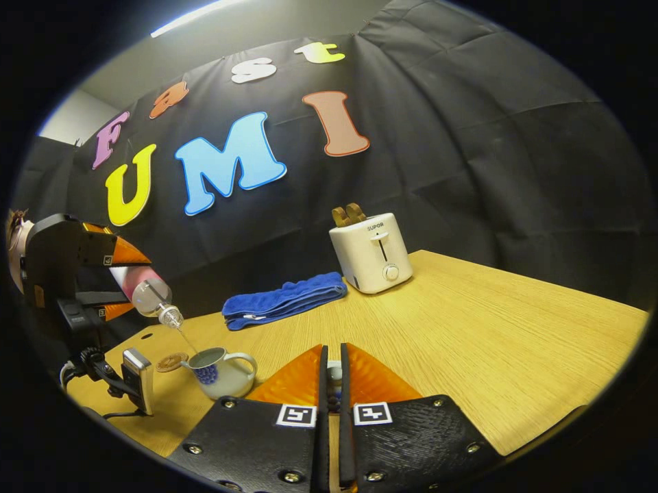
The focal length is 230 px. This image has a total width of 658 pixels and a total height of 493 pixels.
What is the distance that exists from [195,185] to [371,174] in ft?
2.003

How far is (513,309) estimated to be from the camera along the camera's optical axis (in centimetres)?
19.1

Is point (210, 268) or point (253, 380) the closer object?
point (253, 380)

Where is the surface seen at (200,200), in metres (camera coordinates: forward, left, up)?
(0.633, 0.434, 0.180)

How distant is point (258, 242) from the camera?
0.662m

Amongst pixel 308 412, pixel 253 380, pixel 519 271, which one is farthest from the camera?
pixel 519 271

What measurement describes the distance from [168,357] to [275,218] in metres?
0.540

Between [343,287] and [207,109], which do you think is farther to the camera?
[207,109]

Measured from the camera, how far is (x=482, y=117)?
42.5 cm

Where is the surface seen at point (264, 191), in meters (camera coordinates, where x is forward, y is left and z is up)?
(0.653, 0.205, 0.199)

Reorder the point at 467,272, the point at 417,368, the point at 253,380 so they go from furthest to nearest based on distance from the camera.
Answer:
the point at 467,272 > the point at 253,380 > the point at 417,368

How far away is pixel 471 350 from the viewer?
0.165m

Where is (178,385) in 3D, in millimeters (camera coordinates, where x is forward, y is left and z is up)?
(215, 243, -249)

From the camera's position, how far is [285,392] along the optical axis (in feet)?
0.262

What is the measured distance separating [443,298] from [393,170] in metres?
0.561

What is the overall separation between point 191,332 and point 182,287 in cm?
22.6

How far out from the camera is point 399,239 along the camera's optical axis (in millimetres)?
448

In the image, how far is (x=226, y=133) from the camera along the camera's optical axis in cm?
63.4

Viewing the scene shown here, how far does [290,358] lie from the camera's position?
0.901 ft

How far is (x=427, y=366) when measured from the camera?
6.77 inches

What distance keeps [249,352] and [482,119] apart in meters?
0.895

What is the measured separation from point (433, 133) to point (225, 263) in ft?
2.819

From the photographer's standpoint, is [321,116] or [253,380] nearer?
[253,380]
